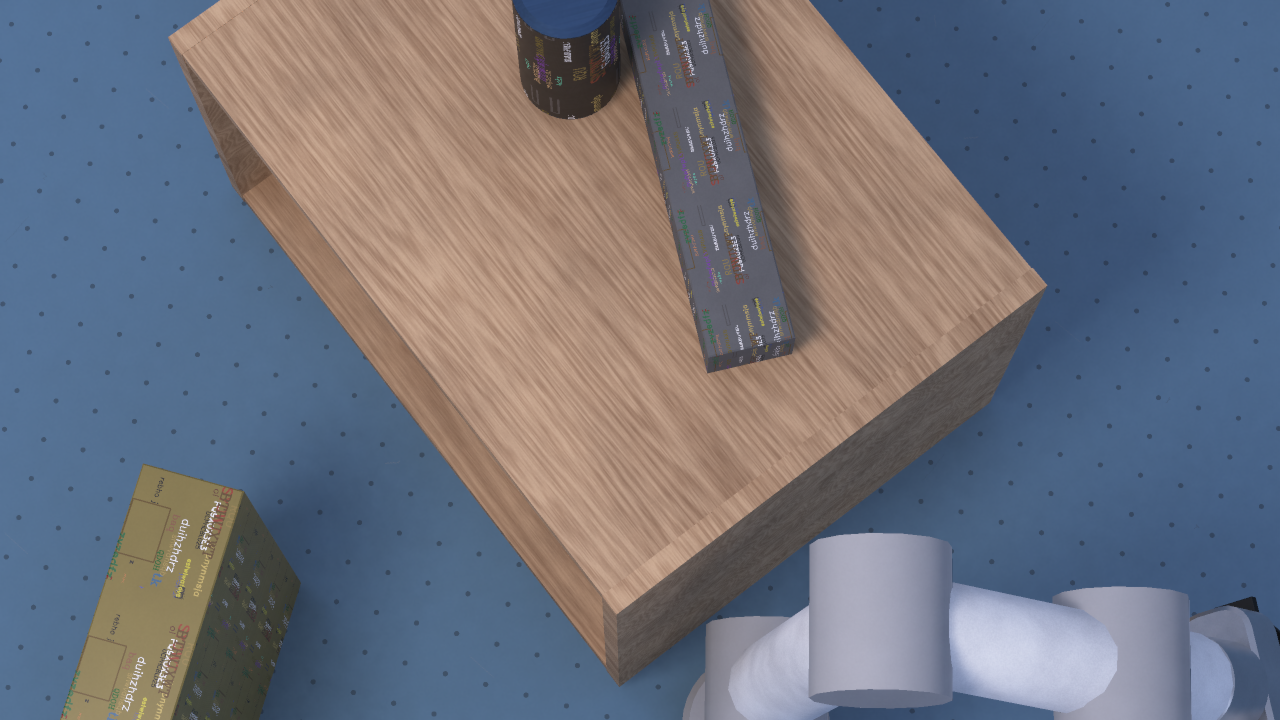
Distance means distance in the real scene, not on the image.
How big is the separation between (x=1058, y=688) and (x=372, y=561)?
544 millimetres

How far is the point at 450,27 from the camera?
1.651m

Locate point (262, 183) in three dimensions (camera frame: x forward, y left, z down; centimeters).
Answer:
(190.1, 23.1, -10.8)

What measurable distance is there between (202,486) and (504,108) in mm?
255

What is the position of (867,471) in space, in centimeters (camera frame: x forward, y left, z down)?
(176.7, -12.9, 6.3)

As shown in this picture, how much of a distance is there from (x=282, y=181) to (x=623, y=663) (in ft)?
1.131

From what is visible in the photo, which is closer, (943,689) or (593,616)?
(943,689)

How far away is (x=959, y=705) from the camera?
183.8cm

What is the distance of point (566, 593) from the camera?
6.039ft

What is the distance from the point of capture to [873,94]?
1.643 metres

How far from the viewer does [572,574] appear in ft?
6.048

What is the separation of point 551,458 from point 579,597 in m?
0.260

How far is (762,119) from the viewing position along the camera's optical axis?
1.640 meters

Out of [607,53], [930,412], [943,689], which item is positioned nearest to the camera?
[943,689]

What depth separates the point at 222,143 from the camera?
1.800 metres

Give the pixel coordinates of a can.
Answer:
[568,54]

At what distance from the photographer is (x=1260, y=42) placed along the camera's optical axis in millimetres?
1936

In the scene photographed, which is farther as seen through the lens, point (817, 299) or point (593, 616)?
point (593, 616)
